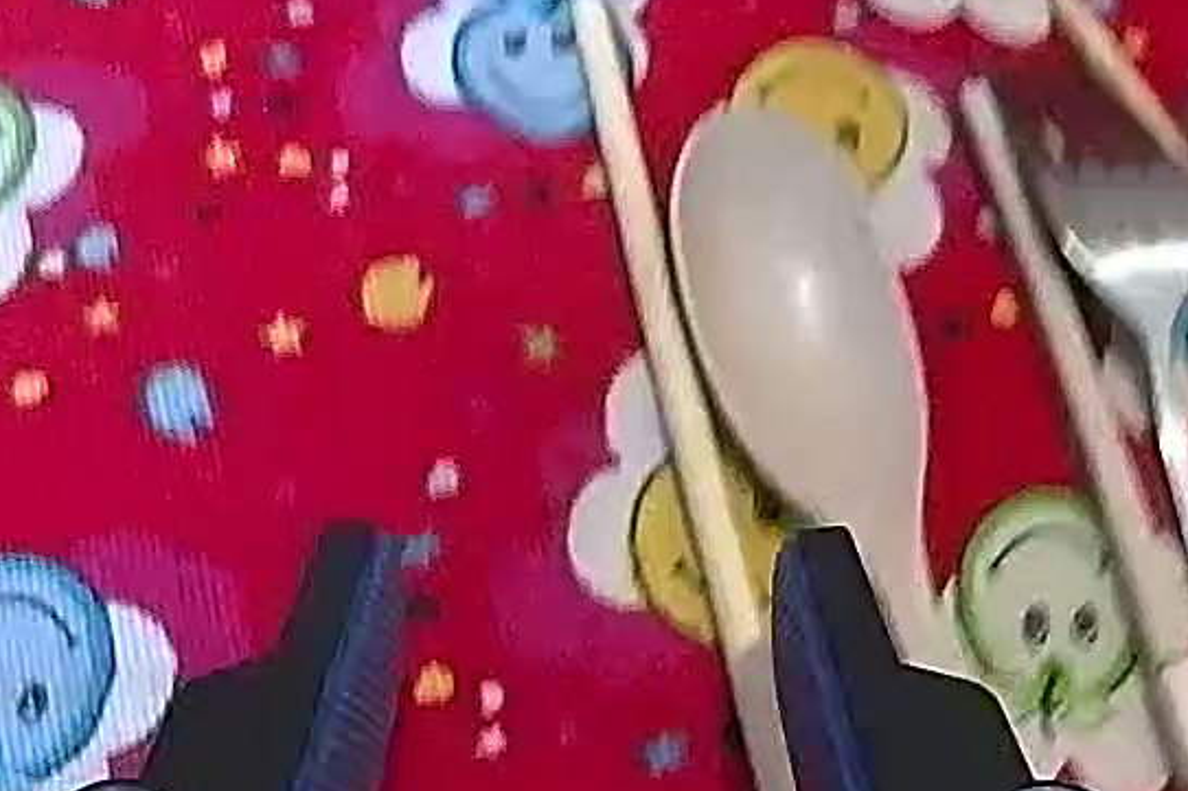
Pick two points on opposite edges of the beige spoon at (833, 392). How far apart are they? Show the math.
Physical span ≈ 2.4 cm
Edges: (731, 427), (919, 364)
Span in the image = √((919 − 731)² + (427 − 364)²) = 198 px
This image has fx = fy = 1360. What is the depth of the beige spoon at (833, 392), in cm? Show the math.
Distance from the camera = focal length × physical span / span in the image = 1360 × 2.4 / 198 = 16.5 cm
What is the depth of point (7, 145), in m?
0.174
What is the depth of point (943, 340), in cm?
16.9
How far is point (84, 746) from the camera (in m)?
0.130
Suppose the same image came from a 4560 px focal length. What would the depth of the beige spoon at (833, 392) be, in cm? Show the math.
Distance from the camera = focal length × physical span / span in the image = 4560 × 2.4 / 198 = 55.3 cm
